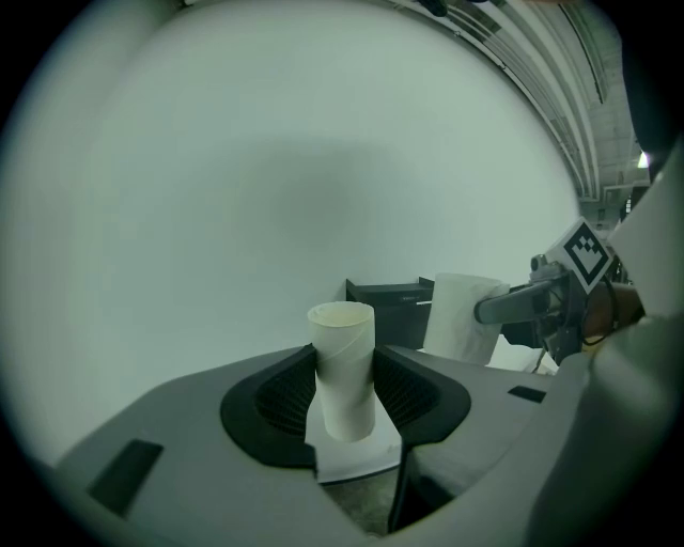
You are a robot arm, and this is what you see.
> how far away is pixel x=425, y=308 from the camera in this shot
27.1 cm
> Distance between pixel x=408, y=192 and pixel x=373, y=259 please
17.2 cm
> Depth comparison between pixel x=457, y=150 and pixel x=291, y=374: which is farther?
Pixel x=457, y=150
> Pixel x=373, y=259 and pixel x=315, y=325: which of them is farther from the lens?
Pixel x=373, y=259
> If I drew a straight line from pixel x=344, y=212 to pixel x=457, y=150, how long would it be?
40.7 cm
